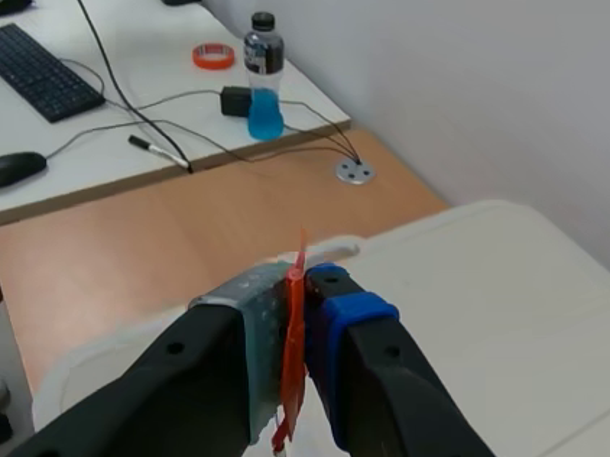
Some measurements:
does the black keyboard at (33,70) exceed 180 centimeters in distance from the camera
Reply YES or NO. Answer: NO
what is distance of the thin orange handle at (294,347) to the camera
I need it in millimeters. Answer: 121 millimeters
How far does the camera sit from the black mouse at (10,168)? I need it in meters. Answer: 0.982 meters
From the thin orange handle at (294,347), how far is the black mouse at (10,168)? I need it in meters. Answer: 0.993 meters
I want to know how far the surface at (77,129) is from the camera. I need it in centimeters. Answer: 110.4 centimeters
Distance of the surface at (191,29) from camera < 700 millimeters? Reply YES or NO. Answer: NO
